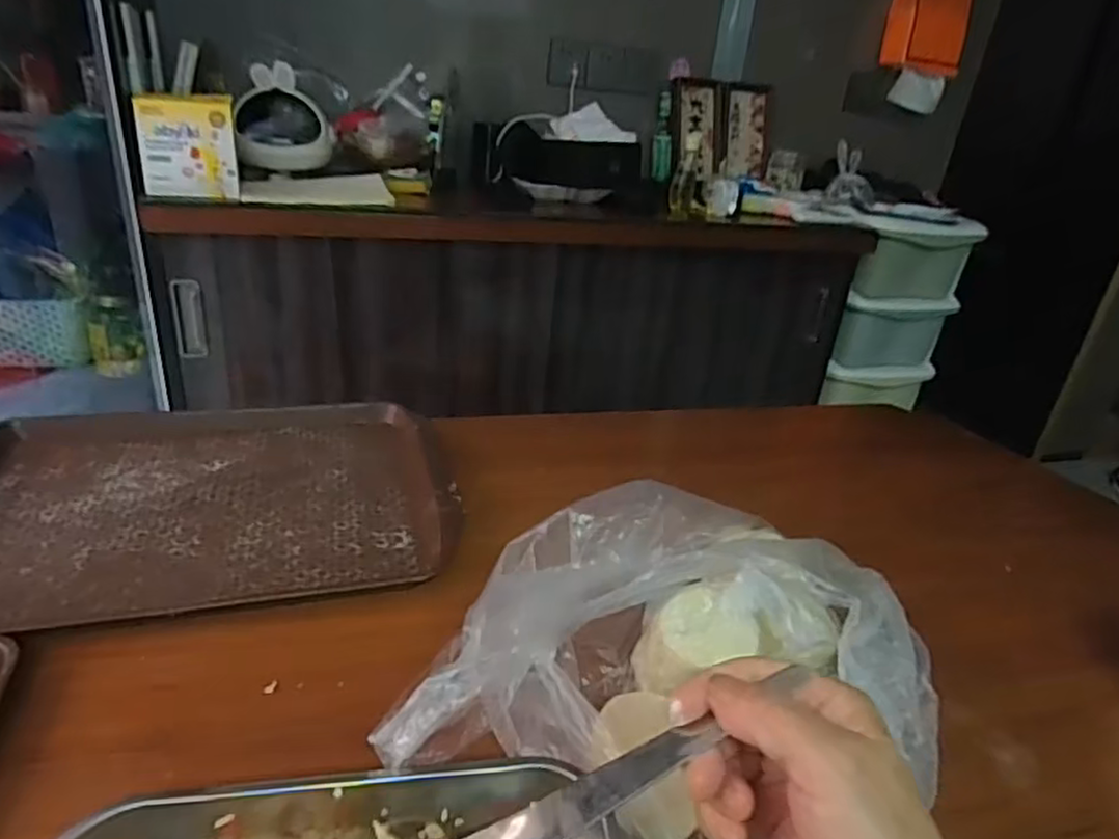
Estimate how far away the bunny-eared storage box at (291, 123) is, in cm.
135.4
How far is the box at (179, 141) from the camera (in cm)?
117.0
